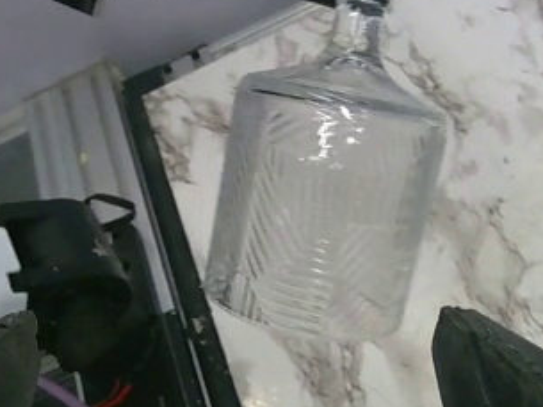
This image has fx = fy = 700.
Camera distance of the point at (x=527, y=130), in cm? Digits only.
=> 50.8
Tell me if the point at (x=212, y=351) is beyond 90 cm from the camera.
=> No.
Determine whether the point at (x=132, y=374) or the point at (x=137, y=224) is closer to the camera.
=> point at (x=132, y=374)
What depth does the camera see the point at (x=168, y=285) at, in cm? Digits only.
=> 53.1
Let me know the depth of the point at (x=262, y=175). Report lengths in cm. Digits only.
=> 20.5
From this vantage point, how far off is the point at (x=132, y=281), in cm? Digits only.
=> 53.2
